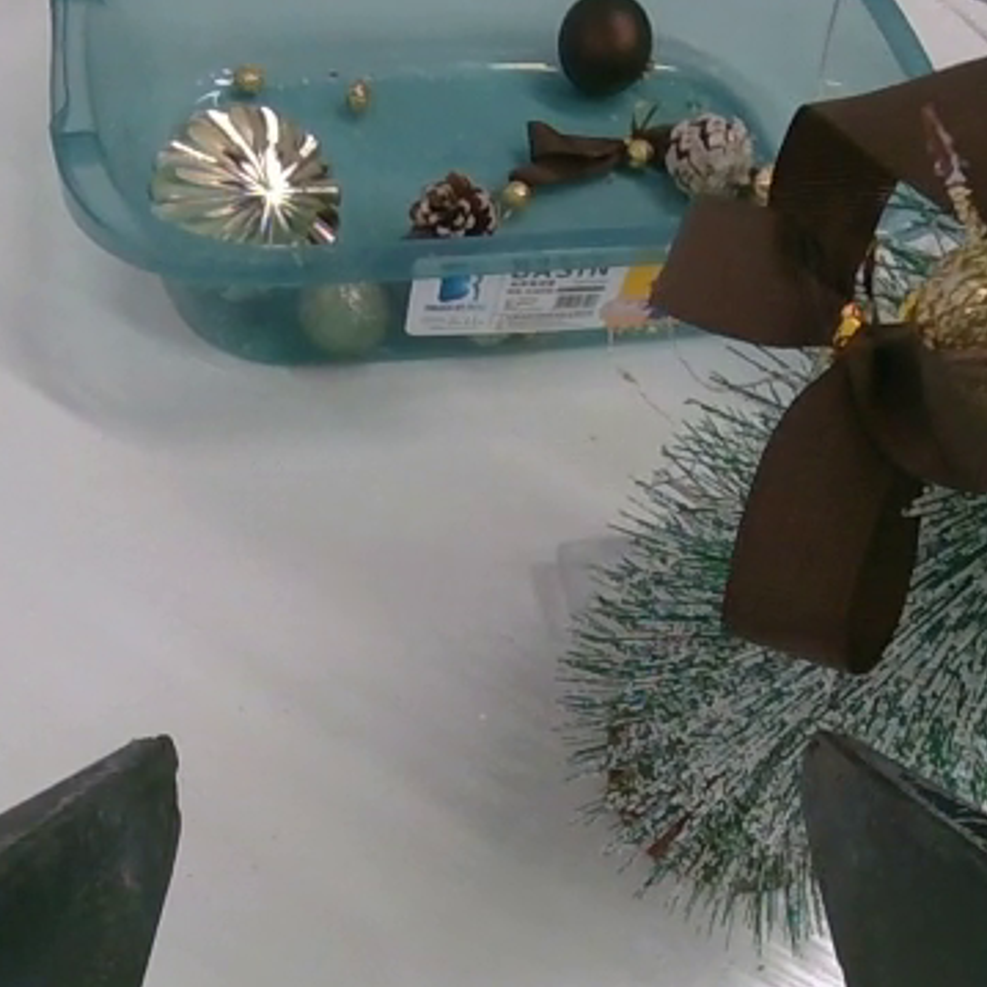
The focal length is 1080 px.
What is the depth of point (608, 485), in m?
0.443
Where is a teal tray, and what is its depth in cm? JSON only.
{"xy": [757, 39], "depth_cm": 55.3}
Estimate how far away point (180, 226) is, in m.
0.418
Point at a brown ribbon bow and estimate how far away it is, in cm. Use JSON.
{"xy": [886, 424], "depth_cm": 14.1}
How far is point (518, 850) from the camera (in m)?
0.365
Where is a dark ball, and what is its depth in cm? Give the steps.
Pixel: (606, 31)
Opposite edges: (559, 42), (652, 42)
Apparent size = 652 - 559 = 93 px
True size ~ 4.7 cm
Distance from the camera = focal length * true size / apparent size = 1080 * 4.7 / 93 = 54.6 cm
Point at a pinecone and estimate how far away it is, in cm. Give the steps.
Pixel: (452, 210)
Opposite edges: (413, 204), (496, 204)
Apparent size = 496 - 413 = 83 px
True size ~ 3.6 cm
Distance from the camera = focal length * true size / apparent size = 1080 * 3.6 / 83 = 46.8 cm
